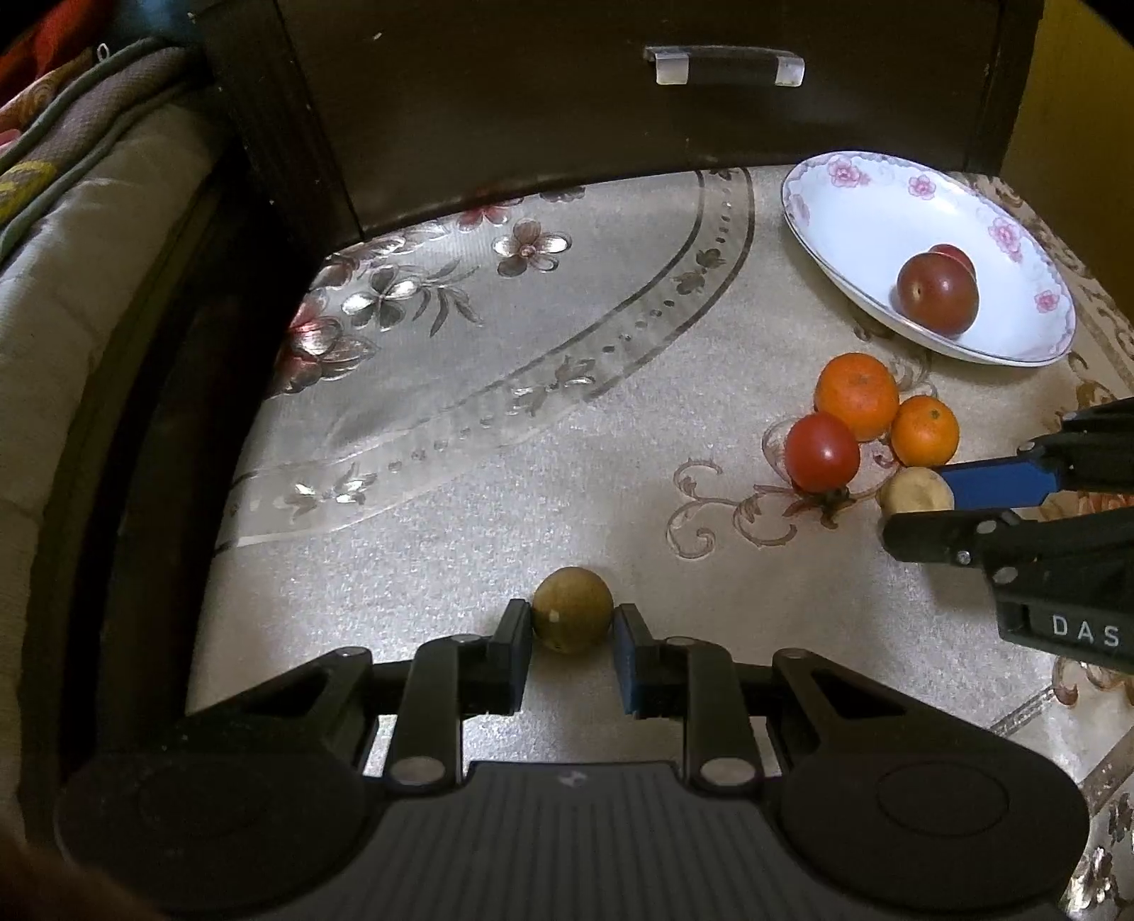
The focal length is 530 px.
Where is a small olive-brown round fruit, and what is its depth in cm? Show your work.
Pixel: (573, 609)
Edge pixels: (562, 568), (583, 653)
Span in the image = √((583 - 562)² + (653 - 568)²) = 88 px
Real span ≈ 2.5 cm
Depth = focal length × real span / span in the image = 530 × 2.5 / 88 = 15.1 cm
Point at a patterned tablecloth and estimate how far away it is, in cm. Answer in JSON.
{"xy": [531, 368], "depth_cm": 22.3}
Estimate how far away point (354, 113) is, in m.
0.212
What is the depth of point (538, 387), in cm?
21.8
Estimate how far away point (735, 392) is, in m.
0.209
